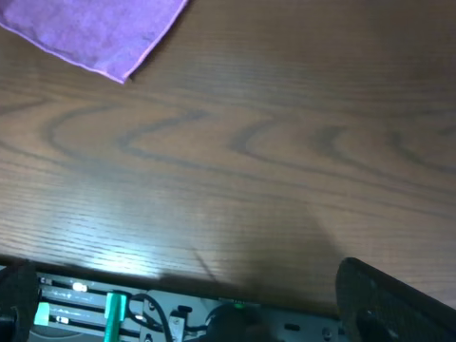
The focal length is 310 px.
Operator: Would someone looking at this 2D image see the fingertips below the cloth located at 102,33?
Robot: yes
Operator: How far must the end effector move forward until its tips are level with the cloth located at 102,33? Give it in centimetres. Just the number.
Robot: 34.6
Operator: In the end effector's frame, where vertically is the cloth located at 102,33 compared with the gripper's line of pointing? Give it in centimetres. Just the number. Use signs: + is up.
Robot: +6.6
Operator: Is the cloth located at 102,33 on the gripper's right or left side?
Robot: left
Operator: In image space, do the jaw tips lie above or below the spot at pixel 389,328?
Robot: above
